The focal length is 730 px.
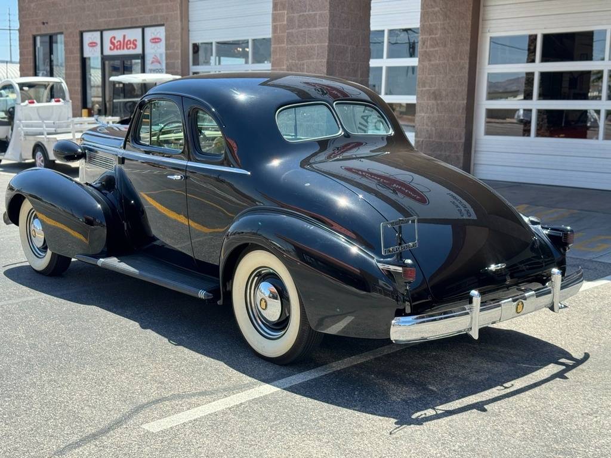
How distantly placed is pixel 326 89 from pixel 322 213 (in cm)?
157

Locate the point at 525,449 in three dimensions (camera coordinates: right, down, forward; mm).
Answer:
(1052, 1052, 3506)

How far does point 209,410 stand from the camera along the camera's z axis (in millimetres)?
3922

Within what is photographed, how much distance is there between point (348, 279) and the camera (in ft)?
13.4

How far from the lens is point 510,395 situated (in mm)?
4156

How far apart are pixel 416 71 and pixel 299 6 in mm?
4766

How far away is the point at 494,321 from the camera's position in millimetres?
4219

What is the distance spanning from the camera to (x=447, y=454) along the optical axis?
3.46 m

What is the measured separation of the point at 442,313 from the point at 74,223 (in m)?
3.27

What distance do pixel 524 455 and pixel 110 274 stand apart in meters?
4.54

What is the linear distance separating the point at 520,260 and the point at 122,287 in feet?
11.3

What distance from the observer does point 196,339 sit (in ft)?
16.7

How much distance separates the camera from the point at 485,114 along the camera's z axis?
1408 centimetres

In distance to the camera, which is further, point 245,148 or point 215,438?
point 245,148

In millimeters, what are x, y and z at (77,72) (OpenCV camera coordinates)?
(-7434, -5115, 24000)

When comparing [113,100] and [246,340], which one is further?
[113,100]

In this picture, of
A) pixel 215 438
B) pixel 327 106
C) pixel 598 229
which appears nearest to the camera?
pixel 215 438

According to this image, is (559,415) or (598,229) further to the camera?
(598,229)

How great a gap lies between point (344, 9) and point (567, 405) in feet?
27.3

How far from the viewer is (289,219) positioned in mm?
4438

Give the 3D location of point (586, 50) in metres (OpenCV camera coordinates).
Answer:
(4.82, -3.07, 12.62)

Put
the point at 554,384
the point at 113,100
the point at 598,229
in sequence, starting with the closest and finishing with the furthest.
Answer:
the point at 554,384 < the point at 598,229 < the point at 113,100

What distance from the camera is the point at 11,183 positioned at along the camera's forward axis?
261 inches
